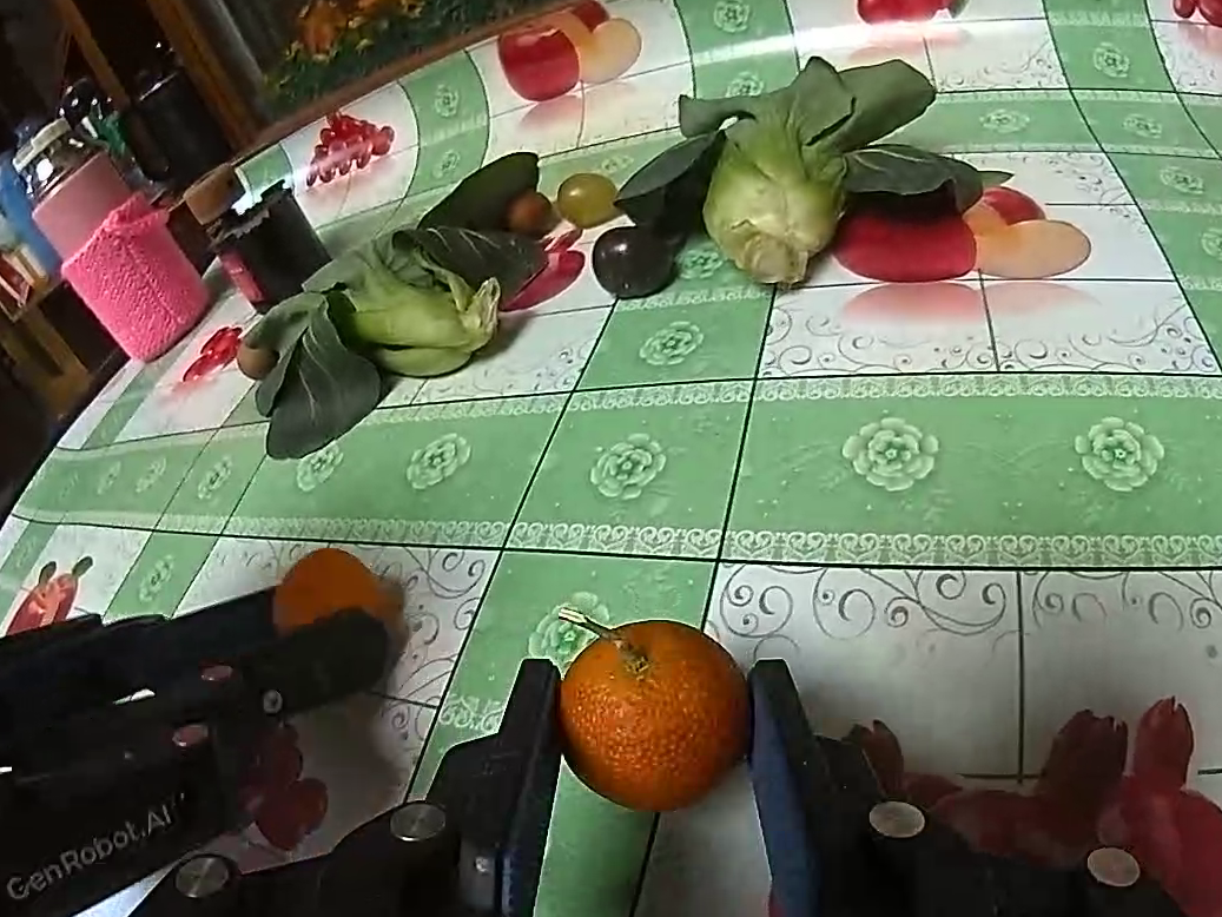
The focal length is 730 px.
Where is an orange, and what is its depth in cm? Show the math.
Pixel: (656, 706)
Edges: (640, 623), (670, 809)
Span in pixels = sqrt((670 - 640)^2 + (809 - 623)^2) = 188 px
Actual span: about 2.9 cm
Distance from the camera = focal length * actual span / span in pixels = 730 * 2.9 / 188 = 11.3 cm
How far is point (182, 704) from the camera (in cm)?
11.5
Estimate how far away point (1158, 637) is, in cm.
11.7
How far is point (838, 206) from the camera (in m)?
0.22
